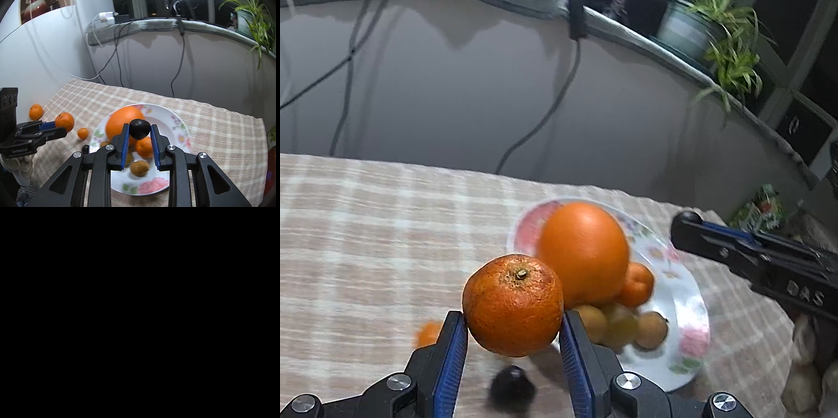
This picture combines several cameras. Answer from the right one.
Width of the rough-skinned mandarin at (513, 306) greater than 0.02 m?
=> yes
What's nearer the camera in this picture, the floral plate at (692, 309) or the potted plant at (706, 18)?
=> the floral plate
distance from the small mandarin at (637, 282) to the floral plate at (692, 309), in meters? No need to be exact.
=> 0.07 m
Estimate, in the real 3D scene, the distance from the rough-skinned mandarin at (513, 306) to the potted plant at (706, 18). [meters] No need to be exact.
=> 0.61 m
